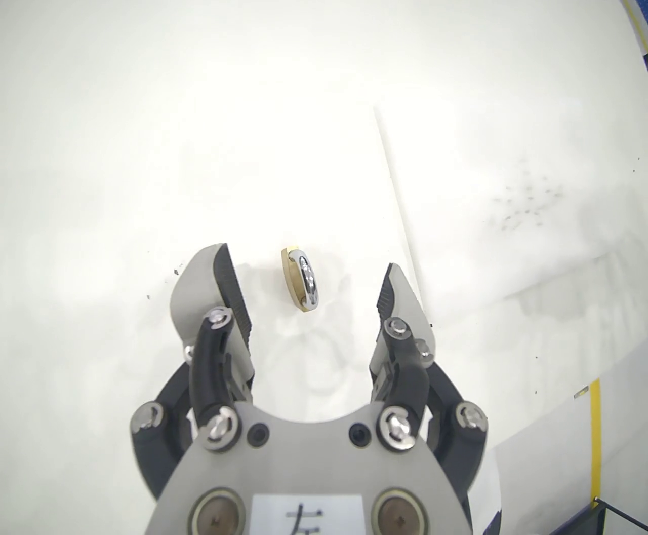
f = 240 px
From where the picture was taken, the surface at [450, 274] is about 22.1 centimeters away.
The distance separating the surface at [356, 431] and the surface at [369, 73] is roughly 25.5 centimeters.
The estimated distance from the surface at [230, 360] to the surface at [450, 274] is 21.0 centimeters.
